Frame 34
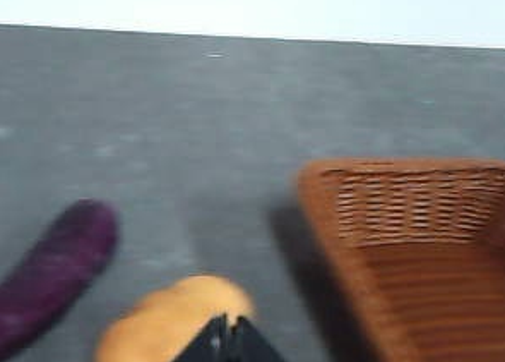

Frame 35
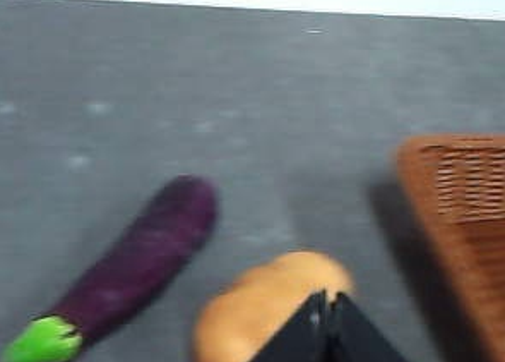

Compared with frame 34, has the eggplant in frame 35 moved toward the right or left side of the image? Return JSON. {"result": "right"}
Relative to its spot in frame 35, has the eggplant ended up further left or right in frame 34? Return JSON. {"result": "left"}
